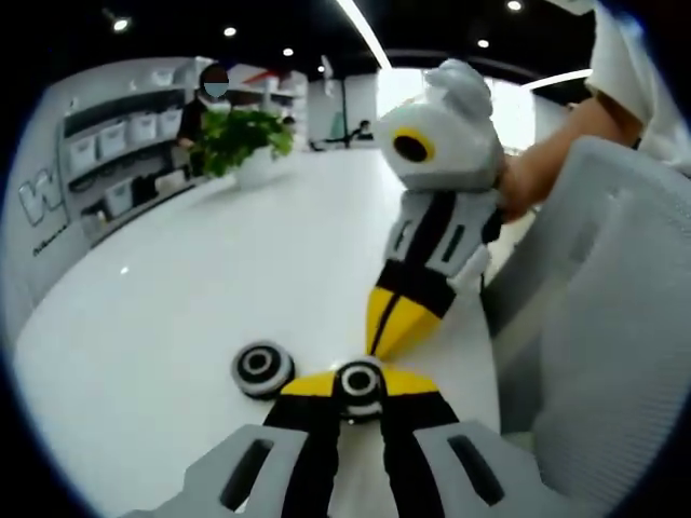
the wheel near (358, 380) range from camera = 12.0 cm
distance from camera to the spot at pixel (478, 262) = 11.6 cm
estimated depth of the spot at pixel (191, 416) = 10.4 cm
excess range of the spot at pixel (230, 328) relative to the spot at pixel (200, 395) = 5.9 cm
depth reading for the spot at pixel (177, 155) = 189.1 cm
